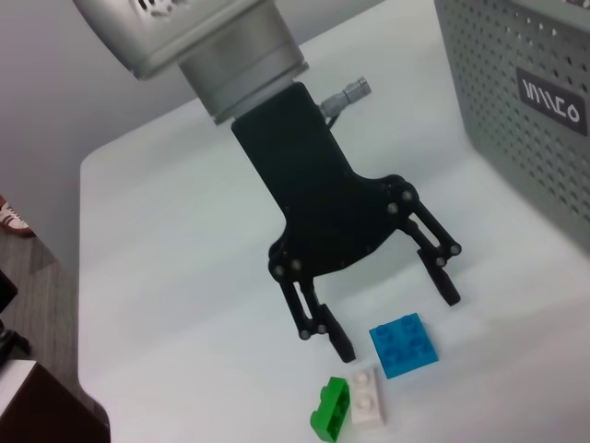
**Calculate the distance from the spot at pixel column 525, row 224 to the blue block at pixel column 406, row 344. Give it in centimetres. Number only.**
12.0

**How far is the blue block at pixel column 406, row 344 from where the picture was taken? Give it in centimetres. Number only.**
32.4

**Ranking the spot at pixel column 30, row 65 and the spot at pixel column 480, row 28 by distance from the camera, which comes out farther?**
spot at pixel column 30, row 65

